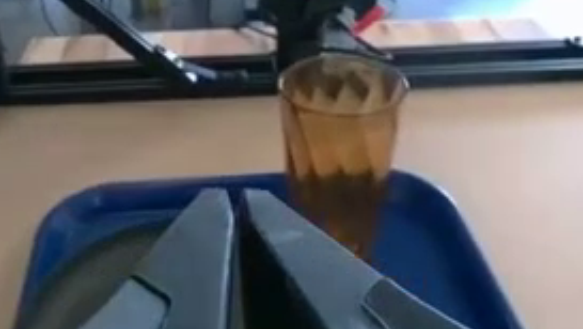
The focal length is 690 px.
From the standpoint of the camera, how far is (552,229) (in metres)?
0.63

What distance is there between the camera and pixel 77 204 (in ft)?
2.01

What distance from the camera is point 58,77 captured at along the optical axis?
82.1cm

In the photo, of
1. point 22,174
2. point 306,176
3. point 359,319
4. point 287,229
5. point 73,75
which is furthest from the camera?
point 73,75

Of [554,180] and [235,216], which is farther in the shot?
[554,180]

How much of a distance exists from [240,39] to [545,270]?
497 millimetres

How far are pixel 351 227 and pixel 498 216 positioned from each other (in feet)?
0.53

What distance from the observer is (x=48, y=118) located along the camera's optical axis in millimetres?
762

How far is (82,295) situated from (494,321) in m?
0.30

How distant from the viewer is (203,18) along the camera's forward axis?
2.58 m

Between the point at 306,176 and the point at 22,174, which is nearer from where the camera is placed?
the point at 306,176

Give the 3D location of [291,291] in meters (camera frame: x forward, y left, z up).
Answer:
(0.078, 0.000, -0.014)

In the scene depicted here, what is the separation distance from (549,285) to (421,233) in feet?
0.34

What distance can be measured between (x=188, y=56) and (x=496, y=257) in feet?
1.43

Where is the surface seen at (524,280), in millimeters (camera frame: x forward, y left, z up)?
(583, -177, -89)

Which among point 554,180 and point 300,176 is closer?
point 300,176

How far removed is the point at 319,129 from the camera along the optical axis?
0.50 meters

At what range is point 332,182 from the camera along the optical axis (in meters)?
0.52

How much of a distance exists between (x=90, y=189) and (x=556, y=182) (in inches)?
16.89

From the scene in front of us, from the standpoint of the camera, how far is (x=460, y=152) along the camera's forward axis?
723 mm

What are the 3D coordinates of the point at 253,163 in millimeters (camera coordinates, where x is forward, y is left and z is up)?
(701, 41, 2)

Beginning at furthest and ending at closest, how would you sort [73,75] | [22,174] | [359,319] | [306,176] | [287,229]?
[73,75]
[22,174]
[306,176]
[287,229]
[359,319]

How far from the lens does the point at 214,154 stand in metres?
0.71
